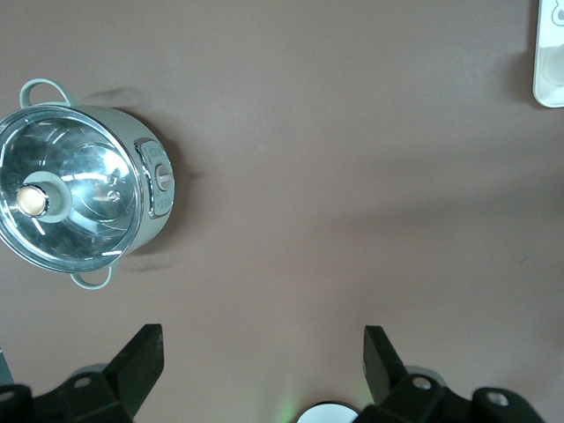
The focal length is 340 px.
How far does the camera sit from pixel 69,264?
20.4 in or so.
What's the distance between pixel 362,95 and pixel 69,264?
Roughly 20.9 in in a straight line.
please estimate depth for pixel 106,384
Pixel 106,384 sits about 4.1 in away.
